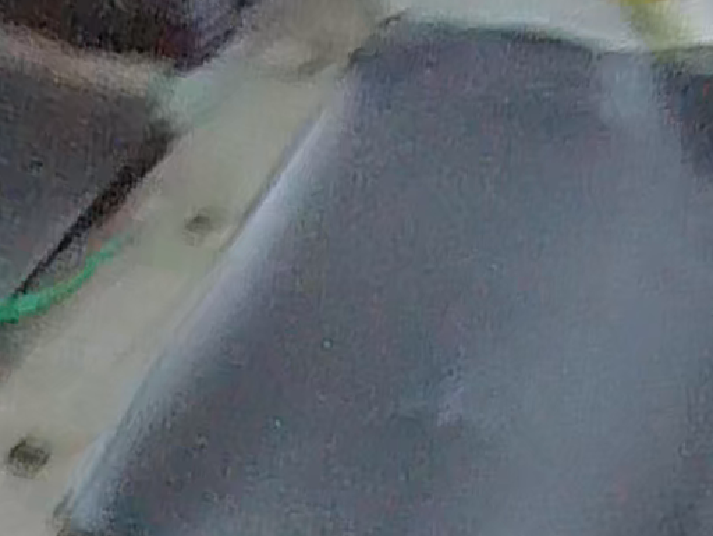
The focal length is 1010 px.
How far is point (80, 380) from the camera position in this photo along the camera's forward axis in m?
0.69

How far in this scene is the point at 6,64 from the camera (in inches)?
33.38

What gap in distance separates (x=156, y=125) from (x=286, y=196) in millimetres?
218

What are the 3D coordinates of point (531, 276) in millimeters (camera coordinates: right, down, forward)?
(115, 6, 656)

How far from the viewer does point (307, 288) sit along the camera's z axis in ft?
2.07

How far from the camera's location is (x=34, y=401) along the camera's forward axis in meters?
0.67

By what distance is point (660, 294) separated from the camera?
26.13 inches

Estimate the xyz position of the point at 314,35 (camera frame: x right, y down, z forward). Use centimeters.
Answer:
(-3.5, -20.3, 92.1)

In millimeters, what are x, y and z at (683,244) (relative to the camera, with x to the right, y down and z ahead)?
(226, -17, 684)

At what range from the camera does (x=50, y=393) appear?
0.68m

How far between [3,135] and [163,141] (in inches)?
4.61

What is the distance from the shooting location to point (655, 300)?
26.08 inches

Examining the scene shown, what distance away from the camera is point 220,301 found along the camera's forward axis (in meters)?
0.61

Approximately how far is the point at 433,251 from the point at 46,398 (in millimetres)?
269

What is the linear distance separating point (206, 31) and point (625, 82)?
0.36 metres

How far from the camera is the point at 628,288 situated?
0.66 m

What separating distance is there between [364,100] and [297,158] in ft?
0.24
